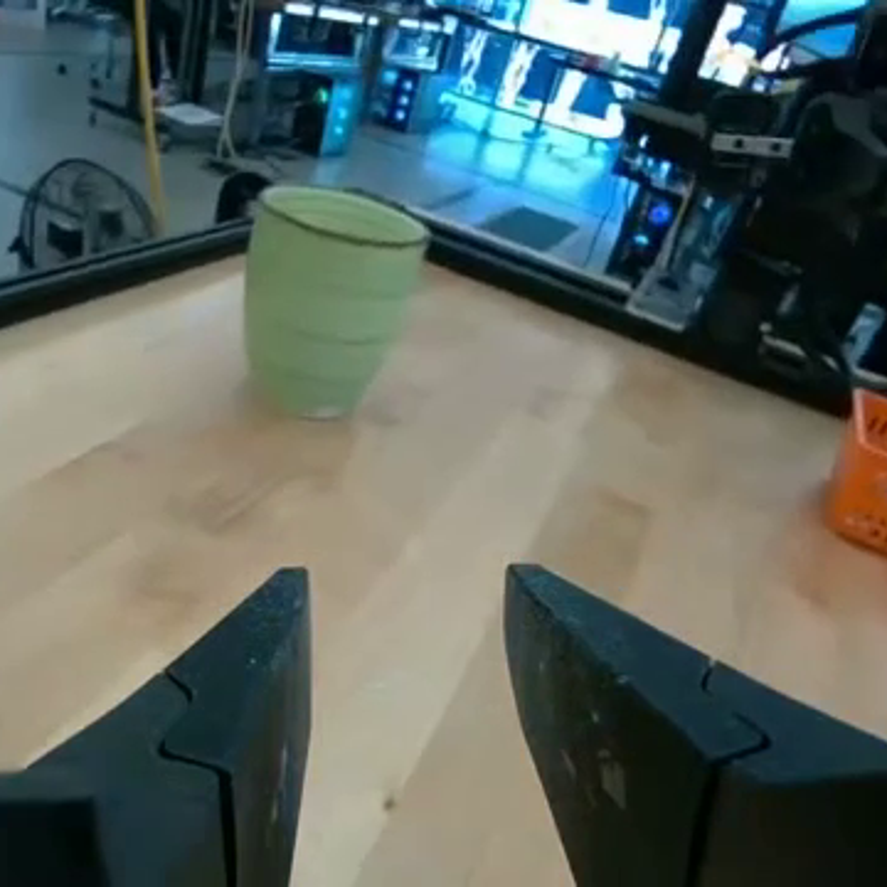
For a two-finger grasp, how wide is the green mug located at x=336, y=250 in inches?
~3.3 inches
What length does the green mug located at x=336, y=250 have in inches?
~4.9 inches
